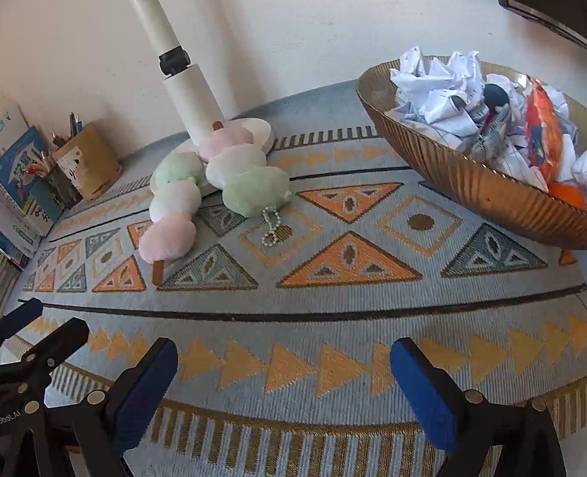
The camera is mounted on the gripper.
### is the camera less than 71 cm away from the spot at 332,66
yes

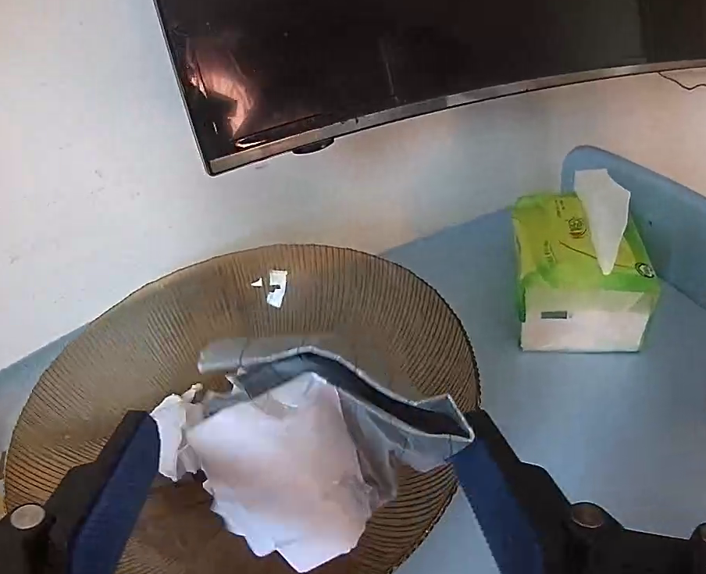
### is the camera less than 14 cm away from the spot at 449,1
no

